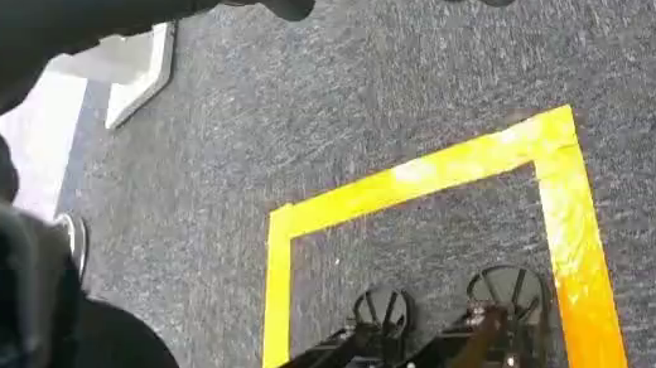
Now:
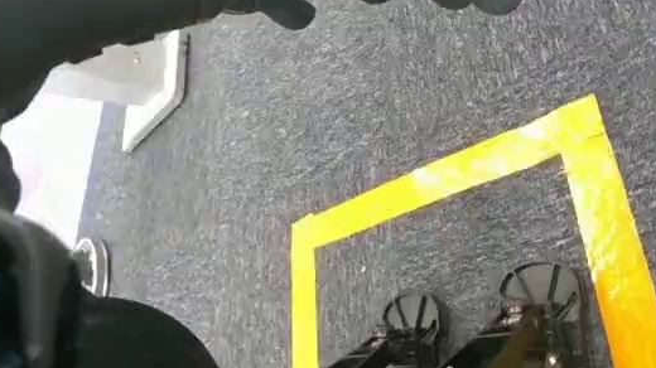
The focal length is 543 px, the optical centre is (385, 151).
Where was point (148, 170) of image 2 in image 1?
[130, 150]
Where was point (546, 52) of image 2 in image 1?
[527, 60]
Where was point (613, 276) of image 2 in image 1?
[575, 283]
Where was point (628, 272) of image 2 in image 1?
[590, 280]
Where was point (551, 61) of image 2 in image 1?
[531, 69]
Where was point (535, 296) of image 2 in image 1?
[499, 298]
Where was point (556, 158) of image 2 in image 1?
[530, 164]
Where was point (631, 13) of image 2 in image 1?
[610, 27]
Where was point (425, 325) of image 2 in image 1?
[393, 320]
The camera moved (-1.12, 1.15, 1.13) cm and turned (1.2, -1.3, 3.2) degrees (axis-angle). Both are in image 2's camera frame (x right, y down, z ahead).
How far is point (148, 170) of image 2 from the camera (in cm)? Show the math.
In image 1: (130, 150)
Lens distortion: small
Without the rotation = (130, 150) rotated by (-1.2, 1.3, -3.2) degrees = (145, 175)
Disparity in y = 175 - 170 = 5 px, too small to triangulate
Estimated depth ≈ 139.2 cm
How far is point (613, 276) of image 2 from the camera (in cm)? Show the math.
In image 1: (575, 283)
Lens distortion: small
Without the rotation = (575, 283) rotated by (-1.2, 1.3, -3.2) degrees = (597, 285)
Disparity in x = 597 - 613 = -16 px
Pixels from centre = 597 - 385 = 212 px
Depth = (focal length · move right - pixels from centre · move ahead) / disparity = (543 · (-1.12) - 212 · 1.13) / (-16) = (-608.16 - 239.56) / (-16) = -847.72 / (-16) = 53.0 cm
